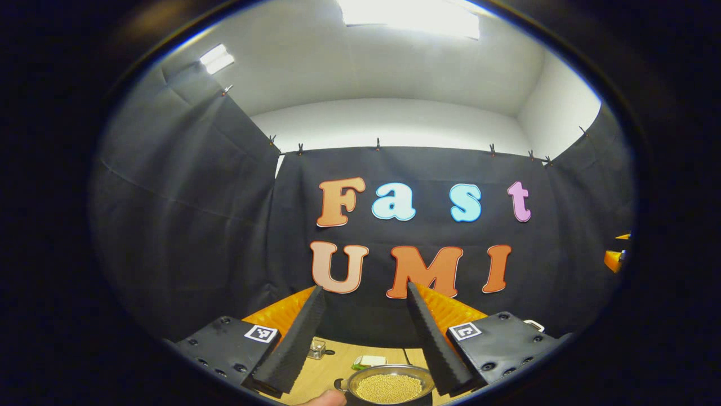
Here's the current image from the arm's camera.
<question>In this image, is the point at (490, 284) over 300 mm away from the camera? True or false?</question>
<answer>True</answer>
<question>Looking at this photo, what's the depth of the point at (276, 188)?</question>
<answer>The depth is 876 mm.</answer>
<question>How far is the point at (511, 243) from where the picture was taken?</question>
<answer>Maybe 596 mm.</answer>
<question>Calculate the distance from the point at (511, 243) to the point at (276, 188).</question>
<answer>Roughly 1217 mm in a straight line.</answer>
